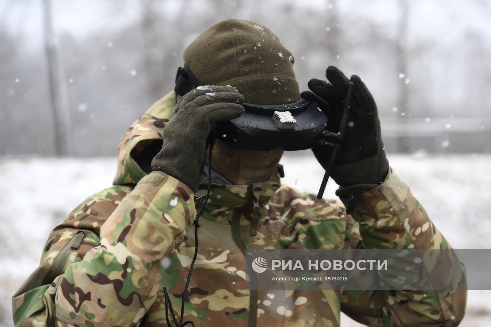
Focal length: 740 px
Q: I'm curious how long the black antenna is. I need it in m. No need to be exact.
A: 0.2m.
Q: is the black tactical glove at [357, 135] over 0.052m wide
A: Yes.
